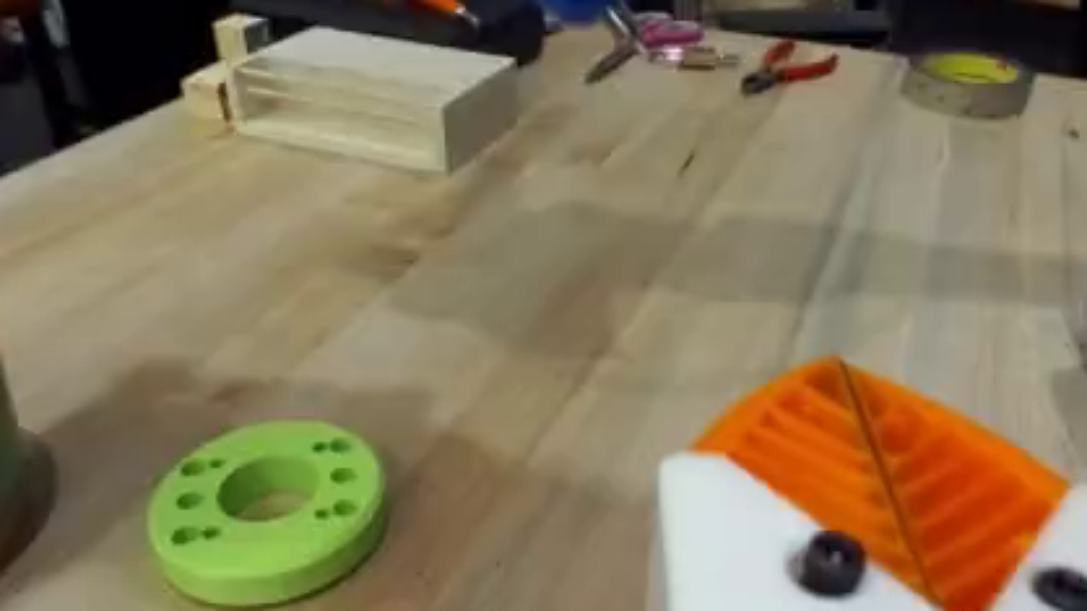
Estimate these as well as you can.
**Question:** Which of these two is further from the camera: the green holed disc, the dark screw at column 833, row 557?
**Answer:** the green holed disc

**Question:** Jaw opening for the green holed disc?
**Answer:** about 3.4 inches

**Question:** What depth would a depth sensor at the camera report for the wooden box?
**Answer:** about 26.4 inches

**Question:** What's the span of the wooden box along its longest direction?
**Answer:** about 8.4 inches

